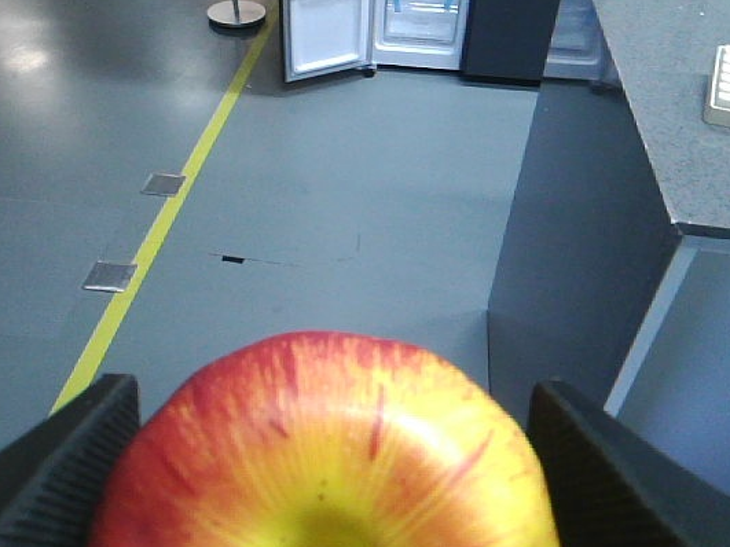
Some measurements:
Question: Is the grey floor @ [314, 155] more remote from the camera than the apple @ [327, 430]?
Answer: yep

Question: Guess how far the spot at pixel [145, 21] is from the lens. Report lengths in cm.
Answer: 311.9 cm

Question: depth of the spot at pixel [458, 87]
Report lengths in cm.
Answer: 272.5 cm

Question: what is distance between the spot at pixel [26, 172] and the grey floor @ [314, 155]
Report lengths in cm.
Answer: 95.8 cm

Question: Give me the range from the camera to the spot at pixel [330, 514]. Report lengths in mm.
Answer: 88 mm

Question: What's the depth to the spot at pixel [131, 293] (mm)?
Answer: 1825 mm

